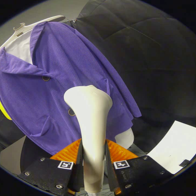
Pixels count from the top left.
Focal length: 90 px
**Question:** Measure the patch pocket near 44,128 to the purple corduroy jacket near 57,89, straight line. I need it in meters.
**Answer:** 0.133

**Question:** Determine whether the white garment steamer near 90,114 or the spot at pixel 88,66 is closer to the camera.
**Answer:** white garment steamer near 90,114

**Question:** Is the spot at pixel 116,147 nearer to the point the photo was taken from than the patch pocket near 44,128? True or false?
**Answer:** true

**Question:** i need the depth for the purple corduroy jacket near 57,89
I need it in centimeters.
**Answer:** 19.7

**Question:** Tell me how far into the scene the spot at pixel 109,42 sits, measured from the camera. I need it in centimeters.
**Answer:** 65.2

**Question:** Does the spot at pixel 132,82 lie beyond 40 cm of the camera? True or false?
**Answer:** true

